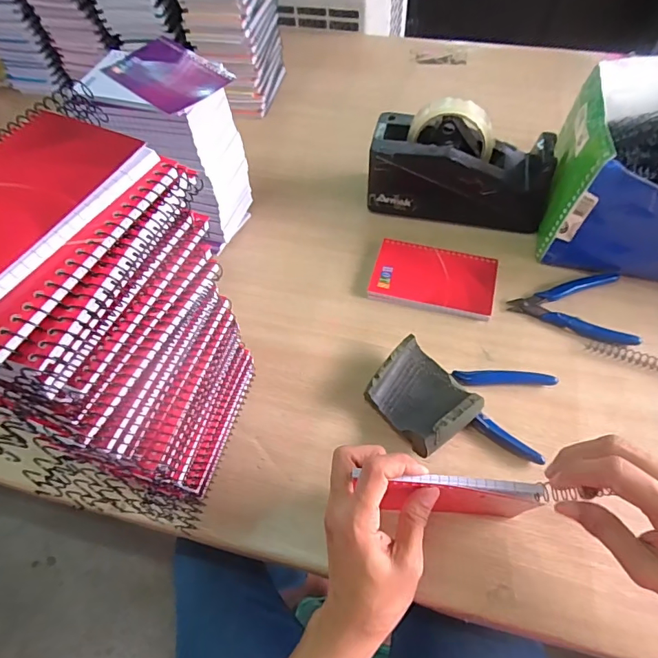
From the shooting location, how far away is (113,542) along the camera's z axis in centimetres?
126.7

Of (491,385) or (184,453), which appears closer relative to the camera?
(184,453)

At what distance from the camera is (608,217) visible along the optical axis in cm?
42.7

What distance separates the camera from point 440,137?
1.642 feet

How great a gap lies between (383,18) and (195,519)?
0.869 metres

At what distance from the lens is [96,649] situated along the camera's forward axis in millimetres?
1115

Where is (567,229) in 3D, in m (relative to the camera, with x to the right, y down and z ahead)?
(0.246, -0.103, 0.464)

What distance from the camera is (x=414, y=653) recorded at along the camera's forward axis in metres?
0.469

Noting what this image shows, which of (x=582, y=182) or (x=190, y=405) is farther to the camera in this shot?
(x=582, y=182)

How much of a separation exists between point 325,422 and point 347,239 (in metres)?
0.241

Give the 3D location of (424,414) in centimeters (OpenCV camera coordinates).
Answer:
(8.3, 7.4, 39.1)

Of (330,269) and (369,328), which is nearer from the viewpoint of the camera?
(369,328)

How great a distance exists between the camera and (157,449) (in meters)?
0.296

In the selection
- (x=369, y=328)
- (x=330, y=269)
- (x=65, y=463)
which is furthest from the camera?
(x=330, y=269)

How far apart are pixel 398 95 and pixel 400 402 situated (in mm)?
537

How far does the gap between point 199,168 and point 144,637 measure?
1.209 m

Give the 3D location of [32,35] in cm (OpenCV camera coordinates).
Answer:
(-46.4, -45.8, 70.1)

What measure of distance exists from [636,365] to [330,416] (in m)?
0.302

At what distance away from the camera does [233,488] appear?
391 mm

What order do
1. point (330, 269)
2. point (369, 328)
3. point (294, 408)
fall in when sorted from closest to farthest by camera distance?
point (294, 408)
point (369, 328)
point (330, 269)

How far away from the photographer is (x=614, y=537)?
0.910ft

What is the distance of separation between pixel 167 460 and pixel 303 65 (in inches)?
28.51

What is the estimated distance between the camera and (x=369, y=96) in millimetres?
715
